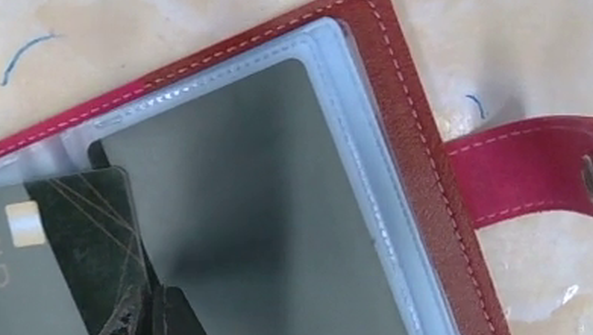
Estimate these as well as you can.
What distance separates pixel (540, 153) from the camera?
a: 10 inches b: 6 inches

b

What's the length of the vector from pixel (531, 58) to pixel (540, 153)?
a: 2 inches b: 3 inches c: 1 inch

c

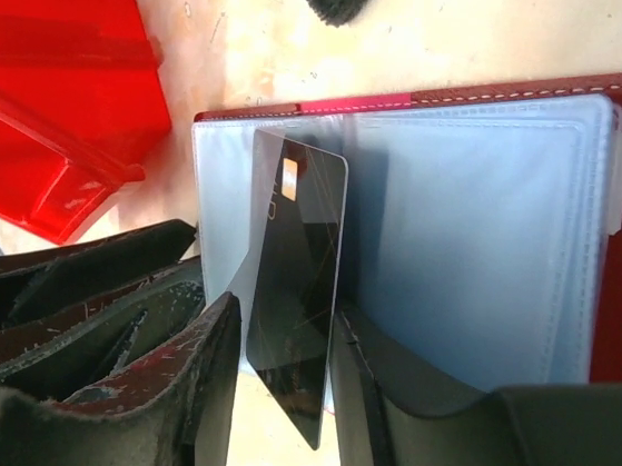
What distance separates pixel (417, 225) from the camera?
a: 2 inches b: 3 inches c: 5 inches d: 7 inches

c

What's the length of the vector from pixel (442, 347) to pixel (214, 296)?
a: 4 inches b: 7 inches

a

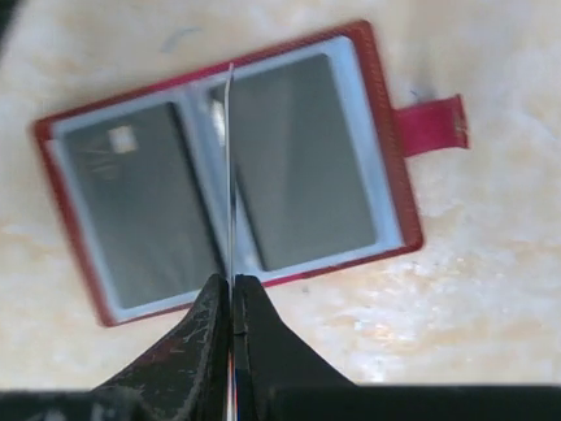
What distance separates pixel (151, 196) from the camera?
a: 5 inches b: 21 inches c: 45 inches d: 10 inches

d

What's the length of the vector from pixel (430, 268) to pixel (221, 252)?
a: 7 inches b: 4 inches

b

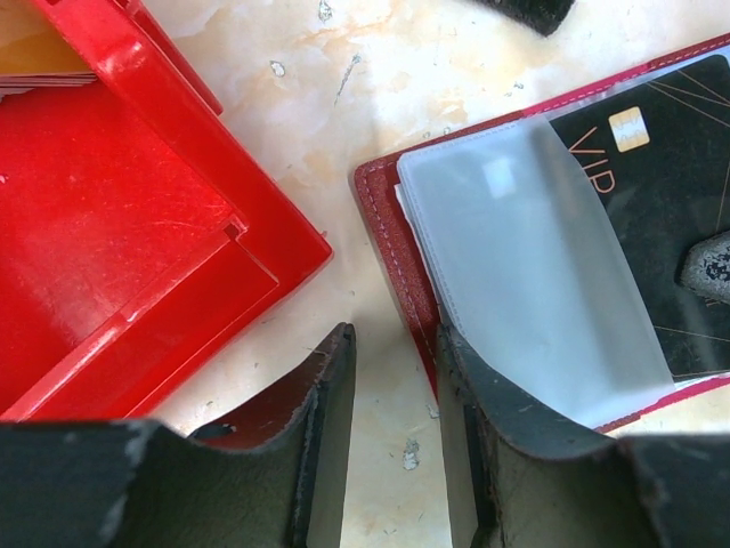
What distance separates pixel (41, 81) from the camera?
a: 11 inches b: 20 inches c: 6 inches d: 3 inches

c

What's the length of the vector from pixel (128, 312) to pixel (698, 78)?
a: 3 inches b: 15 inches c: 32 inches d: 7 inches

d

